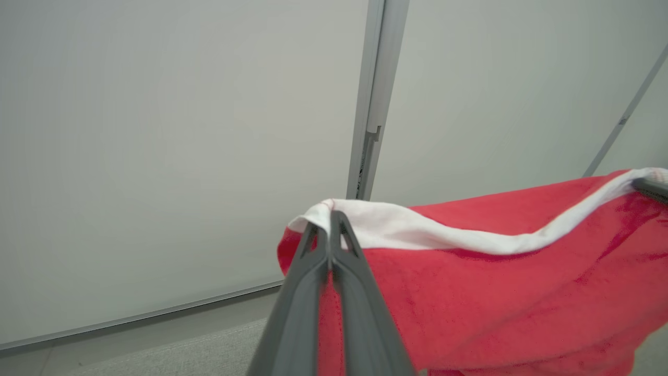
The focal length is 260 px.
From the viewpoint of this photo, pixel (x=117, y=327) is fifty-four centimetres away.
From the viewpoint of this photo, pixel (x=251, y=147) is forty-five centimetres away.
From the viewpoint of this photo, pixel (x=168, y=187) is forty-three centimetres away.
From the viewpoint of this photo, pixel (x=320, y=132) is forty-nine centimetres away.
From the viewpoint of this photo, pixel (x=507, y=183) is eighty-seven centimetres away.
